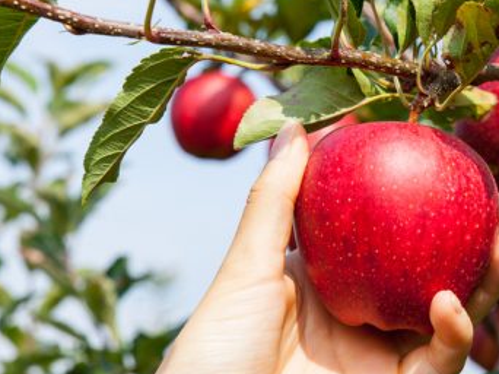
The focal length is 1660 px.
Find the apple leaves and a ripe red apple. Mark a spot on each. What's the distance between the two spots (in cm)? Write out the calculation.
Apple leaves: pixel (133, 113), depth ≈ 65.2 cm
Ripe red apple: pixel (394, 222), depth ≈ 64.0 cm
Offset across the image ≈ 11.1 cm
Depth offset = 65.2 − 64.0 = 1.2 cm
Straight-line distance = √(offset across the image² + depth offset²) = √(11.1² + 1.2²) = 11.2 cm
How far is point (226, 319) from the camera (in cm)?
69.0
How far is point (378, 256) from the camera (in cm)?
64.1
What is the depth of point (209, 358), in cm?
69.3
